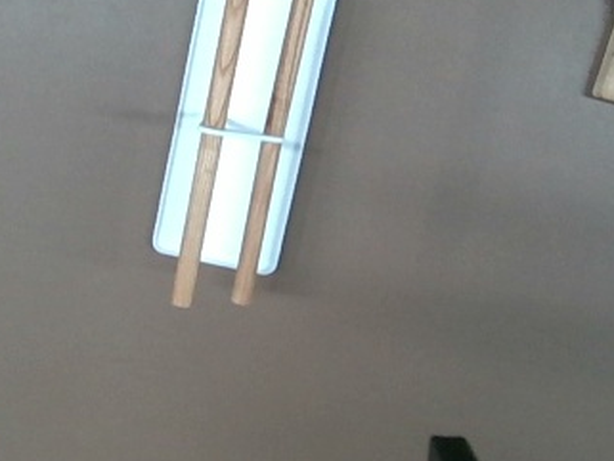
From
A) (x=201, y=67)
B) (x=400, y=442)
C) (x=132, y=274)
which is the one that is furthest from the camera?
(x=400, y=442)

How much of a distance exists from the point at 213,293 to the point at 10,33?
0.27 metres

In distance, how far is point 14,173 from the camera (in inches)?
23.40

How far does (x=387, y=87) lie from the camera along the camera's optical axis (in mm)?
598

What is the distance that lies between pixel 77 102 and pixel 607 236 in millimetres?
450

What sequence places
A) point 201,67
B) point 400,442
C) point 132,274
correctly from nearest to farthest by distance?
1. point 201,67
2. point 132,274
3. point 400,442

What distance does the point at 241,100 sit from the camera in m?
0.54

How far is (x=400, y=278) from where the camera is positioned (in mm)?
630

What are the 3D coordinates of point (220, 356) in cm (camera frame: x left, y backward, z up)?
(7.4, -63.5, -10.7)

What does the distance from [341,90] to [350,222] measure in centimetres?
10.9

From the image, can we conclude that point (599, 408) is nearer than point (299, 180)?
No

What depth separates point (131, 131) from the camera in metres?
0.59

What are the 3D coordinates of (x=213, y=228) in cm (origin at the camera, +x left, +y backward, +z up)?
(7.4, -57.8, 0.2)

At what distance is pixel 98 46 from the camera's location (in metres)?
0.58

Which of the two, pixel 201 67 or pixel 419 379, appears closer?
pixel 201 67

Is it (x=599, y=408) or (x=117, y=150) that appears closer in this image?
(x=117, y=150)

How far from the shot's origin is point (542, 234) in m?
0.63

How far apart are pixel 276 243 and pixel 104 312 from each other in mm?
159

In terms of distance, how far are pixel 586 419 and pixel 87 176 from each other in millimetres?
474

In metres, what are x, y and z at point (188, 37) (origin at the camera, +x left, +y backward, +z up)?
(0.095, -0.581, 0.155)

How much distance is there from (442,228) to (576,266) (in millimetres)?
118

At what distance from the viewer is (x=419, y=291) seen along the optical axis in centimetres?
63.3

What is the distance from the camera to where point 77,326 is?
623mm
